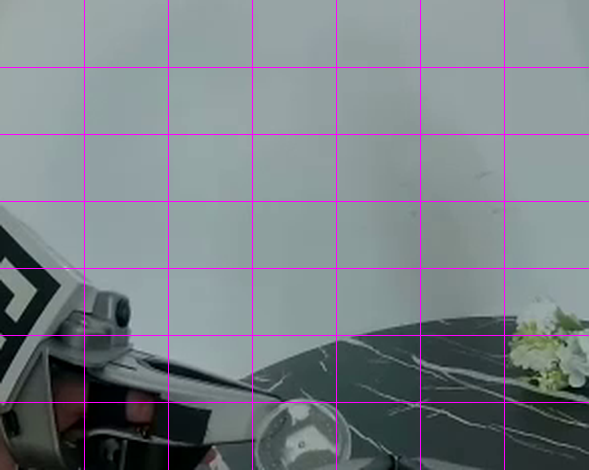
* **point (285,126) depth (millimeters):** 643
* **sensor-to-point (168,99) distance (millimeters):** 714
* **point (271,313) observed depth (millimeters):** 659
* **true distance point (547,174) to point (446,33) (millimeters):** 356
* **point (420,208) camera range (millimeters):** 566
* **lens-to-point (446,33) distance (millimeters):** 547
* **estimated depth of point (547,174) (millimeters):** 481
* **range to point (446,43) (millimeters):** 547
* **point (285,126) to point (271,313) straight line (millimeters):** 386
